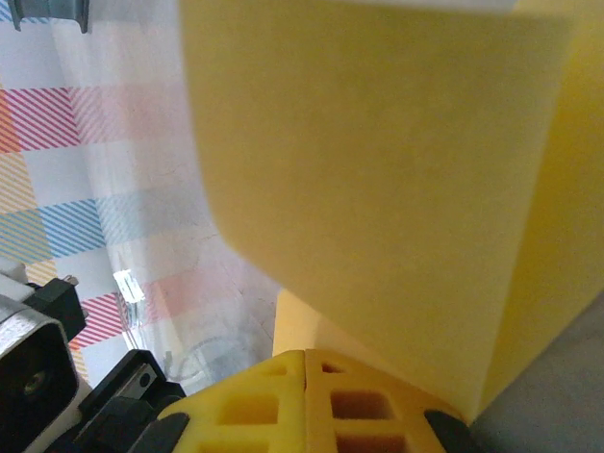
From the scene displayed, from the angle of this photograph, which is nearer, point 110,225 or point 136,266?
point 136,266

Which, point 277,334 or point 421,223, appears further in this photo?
point 277,334

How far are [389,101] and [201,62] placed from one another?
0.262 ft

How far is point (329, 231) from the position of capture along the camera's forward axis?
8.3 cm

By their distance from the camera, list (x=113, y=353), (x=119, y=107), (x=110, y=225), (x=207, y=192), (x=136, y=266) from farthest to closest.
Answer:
(x=113, y=353)
(x=110, y=225)
(x=136, y=266)
(x=119, y=107)
(x=207, y=192)

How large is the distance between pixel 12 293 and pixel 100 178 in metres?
0.345

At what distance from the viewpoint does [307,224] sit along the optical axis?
90 mm

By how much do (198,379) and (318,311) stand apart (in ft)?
0.575

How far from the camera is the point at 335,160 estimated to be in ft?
0.249

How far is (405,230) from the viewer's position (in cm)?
6.4

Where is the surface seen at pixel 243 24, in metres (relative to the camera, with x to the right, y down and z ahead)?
(-0.014, -0.050, 0.092)

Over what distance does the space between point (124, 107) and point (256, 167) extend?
16.6 centimetres

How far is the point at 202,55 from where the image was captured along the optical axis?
11.7cm

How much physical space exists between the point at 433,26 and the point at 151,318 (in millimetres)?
350

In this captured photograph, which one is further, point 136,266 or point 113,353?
point 113,353

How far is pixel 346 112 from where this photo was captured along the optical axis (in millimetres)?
70

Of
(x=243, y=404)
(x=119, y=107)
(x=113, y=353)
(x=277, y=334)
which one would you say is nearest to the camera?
(x=243, y=404)

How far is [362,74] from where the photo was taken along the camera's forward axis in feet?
0.212

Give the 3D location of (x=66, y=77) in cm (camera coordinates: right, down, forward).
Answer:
(-29.9, -19.0, 47.6)

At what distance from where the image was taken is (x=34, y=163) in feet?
1.845

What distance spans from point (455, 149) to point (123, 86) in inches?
8.60

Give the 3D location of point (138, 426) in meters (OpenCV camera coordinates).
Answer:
(-0.062, 0.075, 0.140)

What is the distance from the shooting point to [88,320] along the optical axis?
654mm
